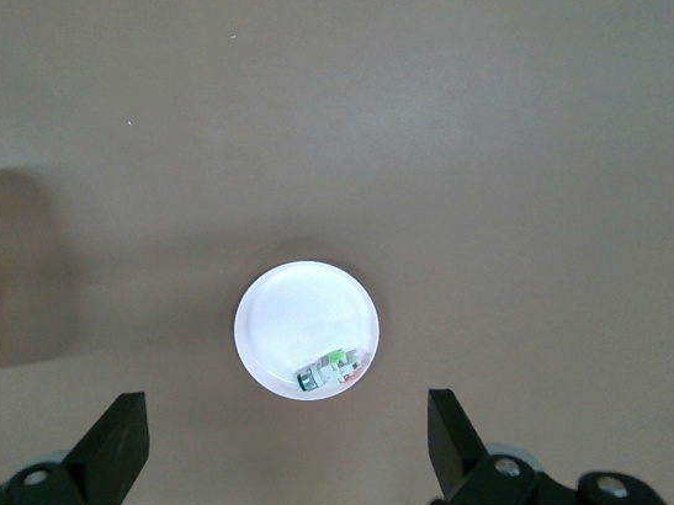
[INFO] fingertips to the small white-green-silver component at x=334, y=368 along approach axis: 41.3 centimetres.
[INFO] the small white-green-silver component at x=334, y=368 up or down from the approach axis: Down.
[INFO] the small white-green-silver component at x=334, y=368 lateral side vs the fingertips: Right.
